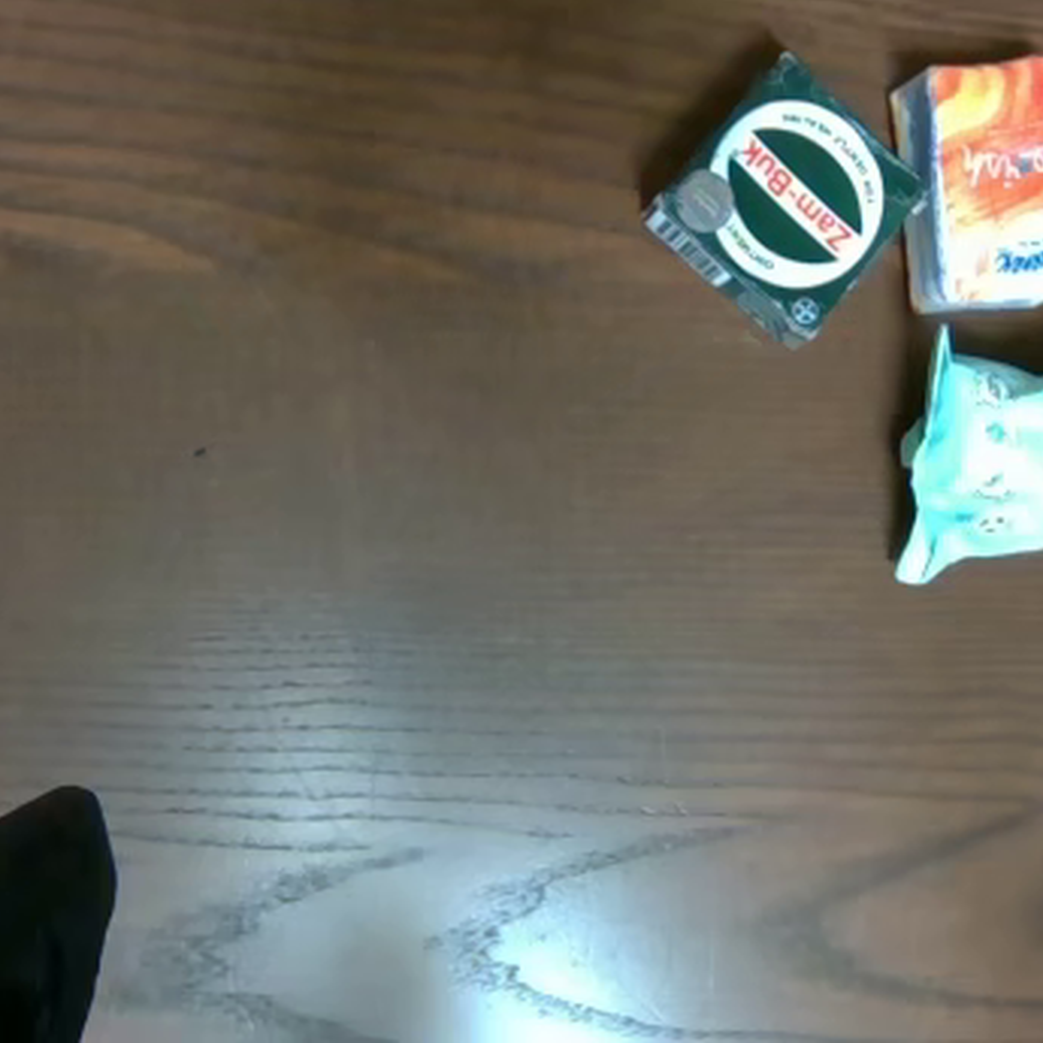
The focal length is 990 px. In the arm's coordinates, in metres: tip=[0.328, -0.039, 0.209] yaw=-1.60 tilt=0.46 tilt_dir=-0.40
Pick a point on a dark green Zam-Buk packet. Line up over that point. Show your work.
Dark green Zam-Buk packet: at (781, 213)
Where the gripper would land: (449, 588)
Offset right in the image ≈ 0.098 m
Offset up in the image ≈ 0.116 m
Image right, in the arm's axes = (cos(yaw), sin(yaw)) = (cos(-1.60), sin(-1.60)) = (-0.029, -1.000)
Image up, in the arm's axes = (-sin(yaw), cos(yaw)) = (1.000, -0.029)
Move = offset right × image right + offset up × image up = 0.098 × (-0.029, -1.000) + 0.116 × (1.000, -0.029) = (0.113, -0.101) m
New position = tip + move = (0.328, -0.039) + (0.113, -0.101) = (0.441, -0.140) m
Length of the move = √(0.113² + (-0.101)²) = 0.152 m
Lined up before the move (within 0.02 m)? 0.152 ≥ 0.02, so no
